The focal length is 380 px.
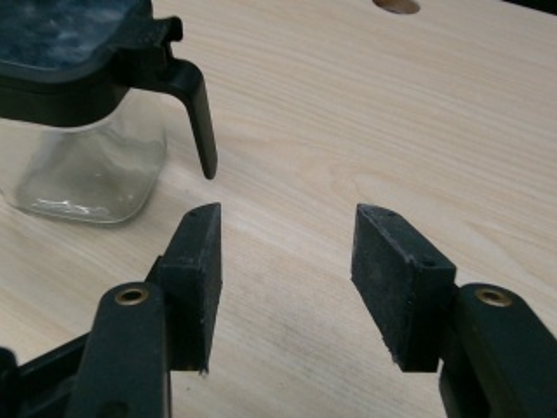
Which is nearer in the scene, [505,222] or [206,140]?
[206,140]

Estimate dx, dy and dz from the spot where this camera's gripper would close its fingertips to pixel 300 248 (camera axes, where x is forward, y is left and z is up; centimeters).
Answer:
(8.1, -0.9, -1.1)

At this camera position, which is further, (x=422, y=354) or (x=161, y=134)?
(x=161, y=134)

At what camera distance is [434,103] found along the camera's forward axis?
28.7 centimetres

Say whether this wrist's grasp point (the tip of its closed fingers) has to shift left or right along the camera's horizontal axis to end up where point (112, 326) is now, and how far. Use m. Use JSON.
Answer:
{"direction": "left", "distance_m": 0.028}

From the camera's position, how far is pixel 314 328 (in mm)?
169

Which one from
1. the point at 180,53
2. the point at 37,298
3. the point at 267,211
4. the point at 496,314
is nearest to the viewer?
the point at 496,314

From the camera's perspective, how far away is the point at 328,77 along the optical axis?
0.953 ft

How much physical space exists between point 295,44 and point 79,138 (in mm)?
220

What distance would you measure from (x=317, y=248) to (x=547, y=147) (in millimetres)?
193

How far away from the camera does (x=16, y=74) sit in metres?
0.115

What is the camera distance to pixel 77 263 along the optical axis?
0.172 metres

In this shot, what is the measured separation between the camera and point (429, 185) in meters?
0.234

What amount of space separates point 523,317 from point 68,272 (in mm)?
173

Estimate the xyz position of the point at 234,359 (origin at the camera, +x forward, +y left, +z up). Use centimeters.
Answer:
(15.7, 1.9, -6.3)

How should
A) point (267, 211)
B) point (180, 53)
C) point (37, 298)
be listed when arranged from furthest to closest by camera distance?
point (180, 53) > point (267, 211) > point (37, 298)

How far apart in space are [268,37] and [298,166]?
0.491ft

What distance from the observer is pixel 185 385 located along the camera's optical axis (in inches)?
5.82

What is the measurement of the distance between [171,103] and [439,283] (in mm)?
222

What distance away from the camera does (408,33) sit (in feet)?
1.152

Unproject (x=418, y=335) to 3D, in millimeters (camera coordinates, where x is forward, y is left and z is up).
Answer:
(75, -27, -25)

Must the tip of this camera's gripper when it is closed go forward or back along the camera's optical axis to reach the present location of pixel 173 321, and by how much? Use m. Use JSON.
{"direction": "back", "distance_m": 0.041}

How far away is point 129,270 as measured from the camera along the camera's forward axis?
0.570ft

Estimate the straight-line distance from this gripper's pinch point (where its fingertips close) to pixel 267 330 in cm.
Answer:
7.0

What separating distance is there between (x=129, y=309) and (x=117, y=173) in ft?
0.411

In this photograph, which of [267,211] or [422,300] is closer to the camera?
[422,300]

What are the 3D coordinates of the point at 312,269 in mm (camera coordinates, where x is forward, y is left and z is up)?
(188, -16, -30)
